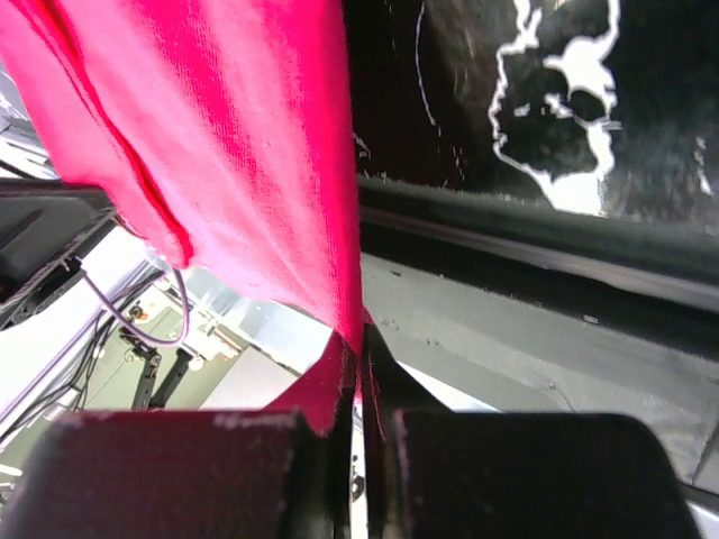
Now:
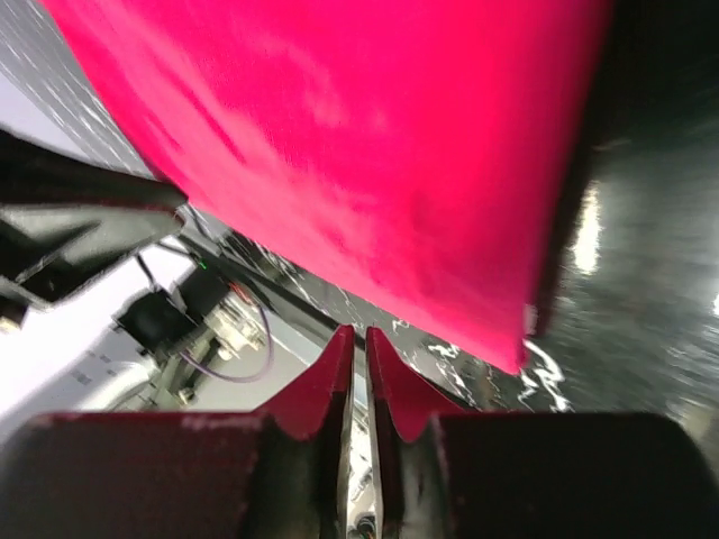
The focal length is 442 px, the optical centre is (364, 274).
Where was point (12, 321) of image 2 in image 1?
out of view
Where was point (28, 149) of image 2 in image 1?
out of view
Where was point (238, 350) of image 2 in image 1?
[211, 362]
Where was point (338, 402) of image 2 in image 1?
on the gripper
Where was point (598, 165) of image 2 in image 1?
moved
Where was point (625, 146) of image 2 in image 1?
moved
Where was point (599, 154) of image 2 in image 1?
moved
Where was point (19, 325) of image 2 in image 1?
out of view
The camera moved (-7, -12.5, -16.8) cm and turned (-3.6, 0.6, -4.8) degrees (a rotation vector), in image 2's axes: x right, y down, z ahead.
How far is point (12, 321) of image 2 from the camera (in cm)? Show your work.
In image 1: out of view, so can't triangulate
Depth by eye: about 21.1 cm
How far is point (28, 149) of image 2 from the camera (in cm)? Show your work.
In image 1: out of view, so can't triangulate
Depth by eye: about 19.9 cm
